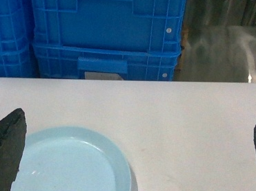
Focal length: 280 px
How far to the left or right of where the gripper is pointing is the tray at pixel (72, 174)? Roughly 6.8 centimeters left.
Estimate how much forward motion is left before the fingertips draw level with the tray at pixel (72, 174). Estimated 16.3 centimeters.
